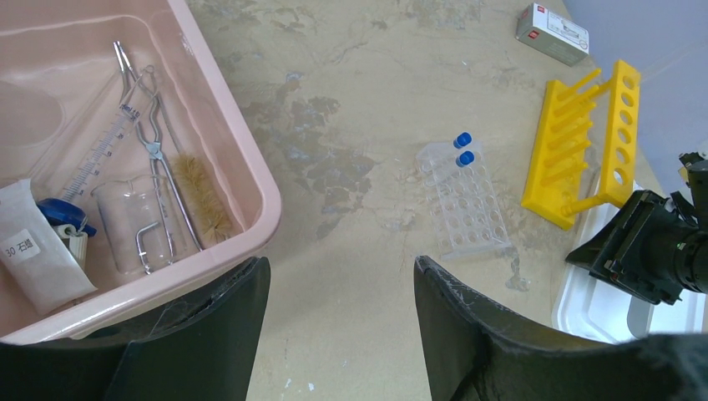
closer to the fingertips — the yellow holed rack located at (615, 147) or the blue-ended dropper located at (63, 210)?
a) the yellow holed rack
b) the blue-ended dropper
b
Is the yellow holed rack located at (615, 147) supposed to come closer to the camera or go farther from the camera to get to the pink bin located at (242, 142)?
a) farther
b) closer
b
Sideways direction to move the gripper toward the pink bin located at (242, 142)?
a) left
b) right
a
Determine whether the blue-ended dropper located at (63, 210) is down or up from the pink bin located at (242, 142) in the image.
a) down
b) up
a
